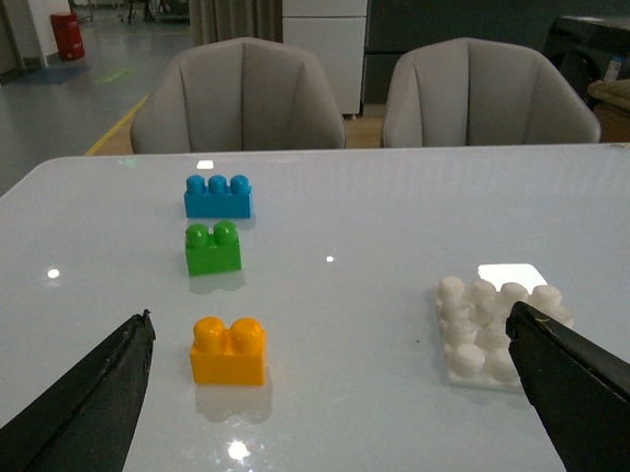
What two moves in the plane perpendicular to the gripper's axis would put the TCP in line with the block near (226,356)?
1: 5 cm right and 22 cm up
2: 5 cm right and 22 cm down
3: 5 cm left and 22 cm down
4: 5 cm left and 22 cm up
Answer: 3
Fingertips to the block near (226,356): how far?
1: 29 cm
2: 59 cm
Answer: 1
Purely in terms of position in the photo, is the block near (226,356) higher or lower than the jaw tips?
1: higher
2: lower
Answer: 2
